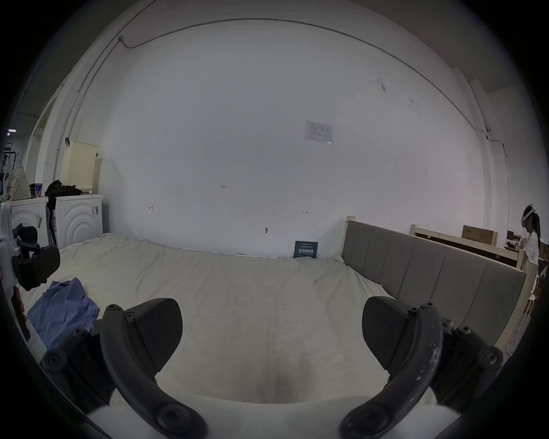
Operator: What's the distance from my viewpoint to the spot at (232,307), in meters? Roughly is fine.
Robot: 0.50 m.
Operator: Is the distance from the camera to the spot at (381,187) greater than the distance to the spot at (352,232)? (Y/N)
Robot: Y.
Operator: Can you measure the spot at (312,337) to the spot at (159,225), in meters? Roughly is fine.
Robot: 1.31 m.
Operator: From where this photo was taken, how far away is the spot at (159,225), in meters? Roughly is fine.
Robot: 1.11 m.
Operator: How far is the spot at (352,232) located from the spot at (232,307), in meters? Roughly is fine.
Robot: 0.88 m.
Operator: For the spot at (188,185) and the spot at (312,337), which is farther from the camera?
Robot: The spot at (188,185).
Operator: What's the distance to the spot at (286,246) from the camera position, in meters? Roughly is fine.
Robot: 1.20 m.
